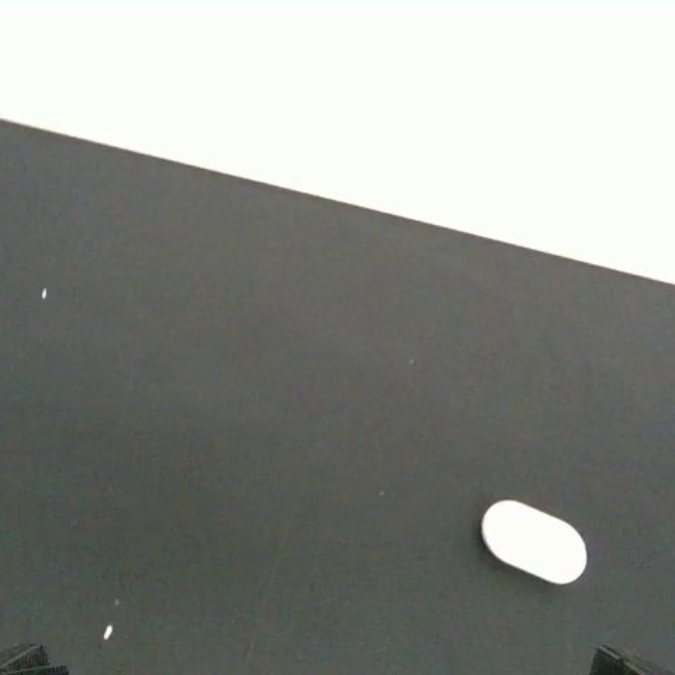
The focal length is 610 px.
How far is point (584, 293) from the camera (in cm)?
60.8
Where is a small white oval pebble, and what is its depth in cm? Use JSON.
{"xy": [529, 537], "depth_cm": 37.2}
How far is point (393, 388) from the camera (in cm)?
44.7
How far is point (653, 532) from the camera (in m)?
0.430
